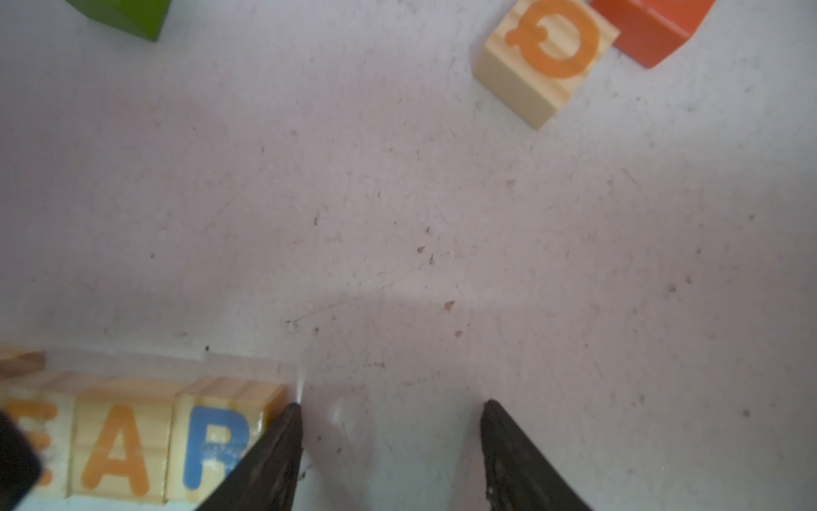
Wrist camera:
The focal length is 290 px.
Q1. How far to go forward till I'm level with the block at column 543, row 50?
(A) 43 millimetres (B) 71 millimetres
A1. (A) 43 millimetres

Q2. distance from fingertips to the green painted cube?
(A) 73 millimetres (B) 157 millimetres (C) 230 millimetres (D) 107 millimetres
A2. (B) 157 millimetres

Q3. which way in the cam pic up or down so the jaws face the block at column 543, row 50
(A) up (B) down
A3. (A) up

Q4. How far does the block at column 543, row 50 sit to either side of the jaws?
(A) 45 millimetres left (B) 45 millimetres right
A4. (B) 45 millimetres right

